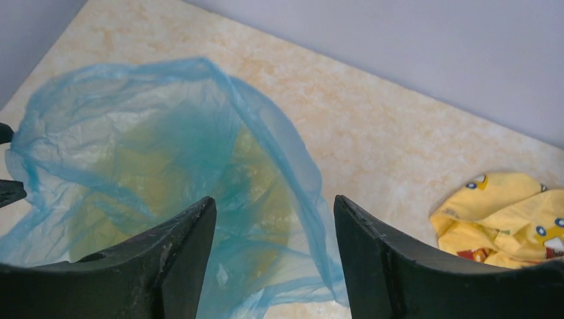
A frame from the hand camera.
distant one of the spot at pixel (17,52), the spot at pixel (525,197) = the spot at pixel (17,52)
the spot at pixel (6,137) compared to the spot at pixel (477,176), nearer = the spot at pixel (6,137)
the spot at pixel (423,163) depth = 57.0 cm
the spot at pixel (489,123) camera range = 59.5 cm
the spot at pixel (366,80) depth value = 61.7 cm
